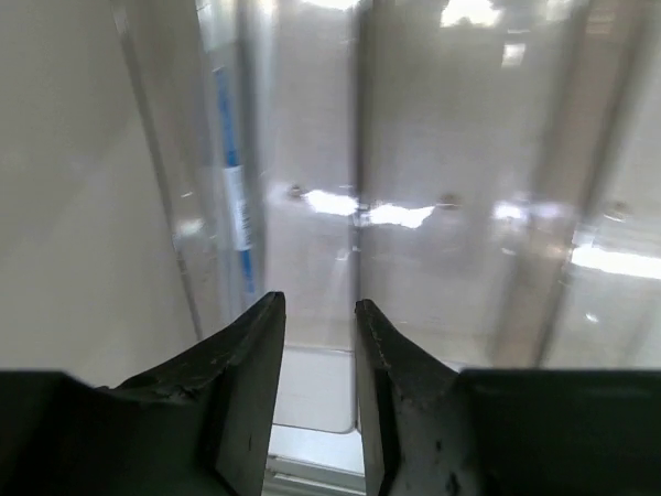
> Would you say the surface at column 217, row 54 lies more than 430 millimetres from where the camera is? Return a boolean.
false
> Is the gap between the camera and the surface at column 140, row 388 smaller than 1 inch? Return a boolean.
false
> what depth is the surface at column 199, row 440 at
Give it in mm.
about 61 millimetres
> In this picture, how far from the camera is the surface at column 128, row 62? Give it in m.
about 0.206 metres
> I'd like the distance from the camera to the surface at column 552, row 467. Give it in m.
about 0.029 metres
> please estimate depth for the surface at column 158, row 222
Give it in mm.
about 255 millimetres
